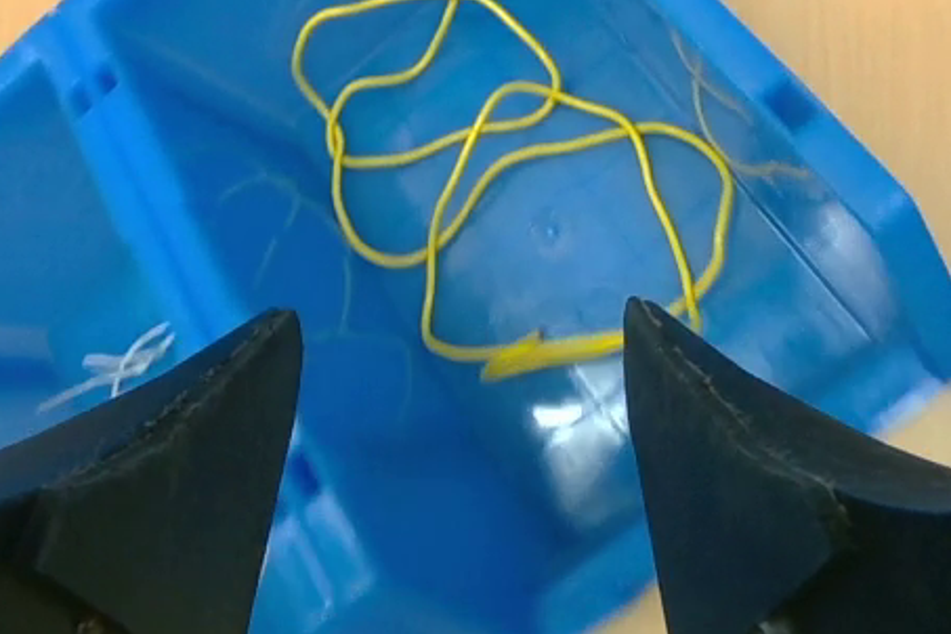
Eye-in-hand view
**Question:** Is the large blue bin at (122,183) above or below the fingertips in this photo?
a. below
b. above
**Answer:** b.

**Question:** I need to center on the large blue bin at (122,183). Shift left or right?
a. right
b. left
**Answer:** b.

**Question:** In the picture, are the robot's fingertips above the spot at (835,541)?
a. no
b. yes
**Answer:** b.

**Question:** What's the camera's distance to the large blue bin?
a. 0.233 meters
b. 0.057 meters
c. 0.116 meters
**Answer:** a.

